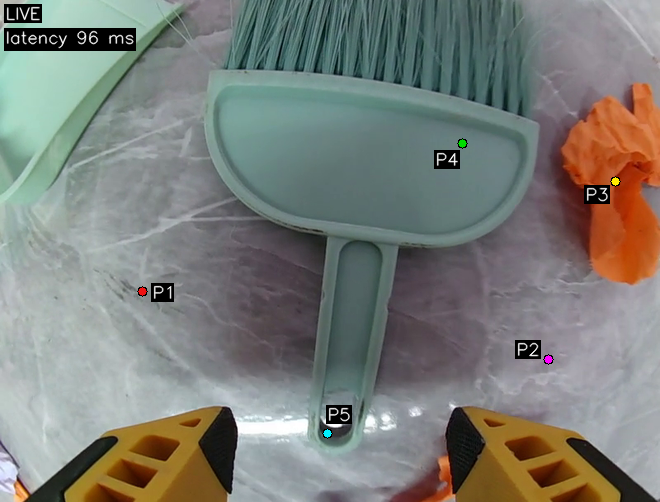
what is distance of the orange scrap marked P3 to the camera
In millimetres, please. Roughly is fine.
110
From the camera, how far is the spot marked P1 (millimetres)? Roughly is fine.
118
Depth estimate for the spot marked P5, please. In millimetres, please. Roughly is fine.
122
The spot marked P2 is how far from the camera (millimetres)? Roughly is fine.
122
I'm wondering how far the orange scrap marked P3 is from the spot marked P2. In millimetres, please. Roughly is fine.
83
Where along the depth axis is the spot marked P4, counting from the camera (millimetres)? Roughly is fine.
113
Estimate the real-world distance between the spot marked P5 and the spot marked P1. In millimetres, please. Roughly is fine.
90
